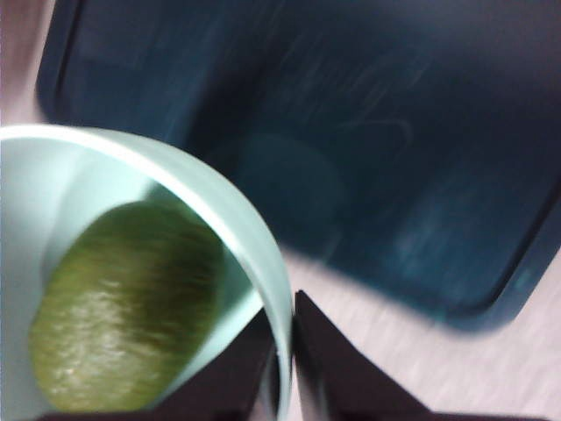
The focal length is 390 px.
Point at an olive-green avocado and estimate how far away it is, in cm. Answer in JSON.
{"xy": [124, 303], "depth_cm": 12.3}
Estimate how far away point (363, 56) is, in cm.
18.3
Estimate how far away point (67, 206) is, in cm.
14.6
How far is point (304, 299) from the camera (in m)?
0.114
